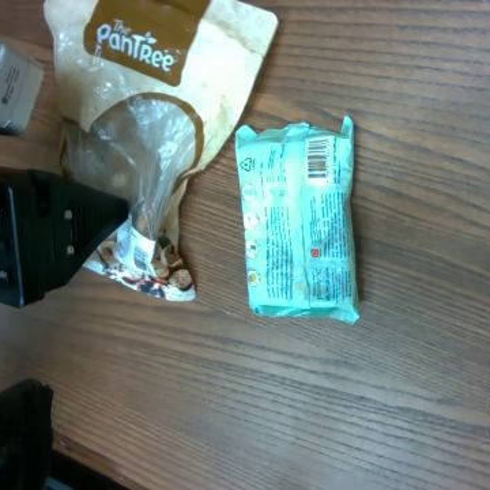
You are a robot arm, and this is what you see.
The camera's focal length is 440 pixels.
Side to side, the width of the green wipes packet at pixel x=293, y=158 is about 7.0cm.
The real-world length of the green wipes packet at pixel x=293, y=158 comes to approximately 12.5cm.
